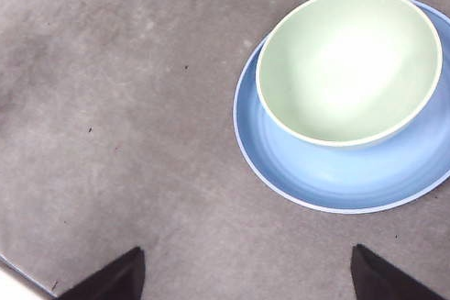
[request] In this image, how far are the gripper's fingertips from the bowl at column 347, row 65, in inches?
[reply] approx. 11.6 inches
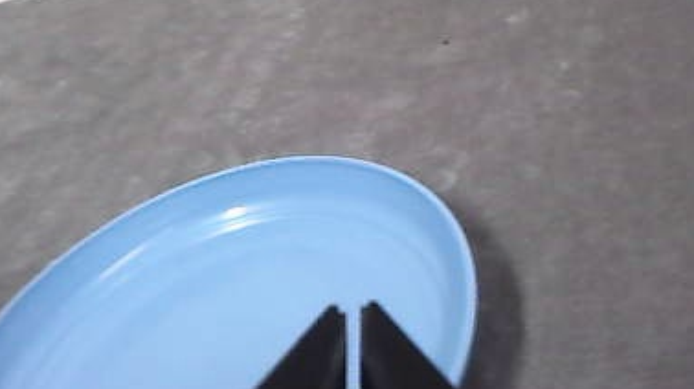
[request] In this image, how far are the gripper's fingertips from the blue plate at column 153, row 358, in inches?
[reply] approx. 8.6 inches
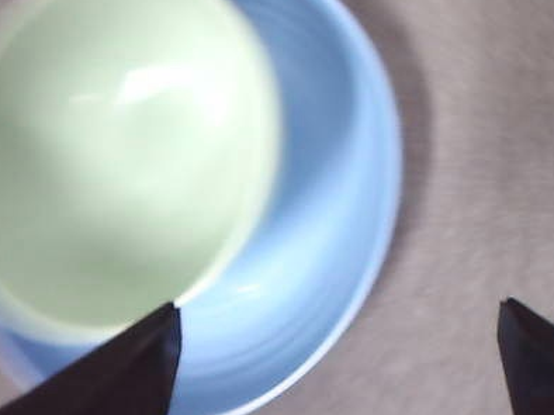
[request] In this image, how far are the gripper's fingertips from the green bowl at column 110, row 145, in inches?
[reply] approx. 8.2 inches
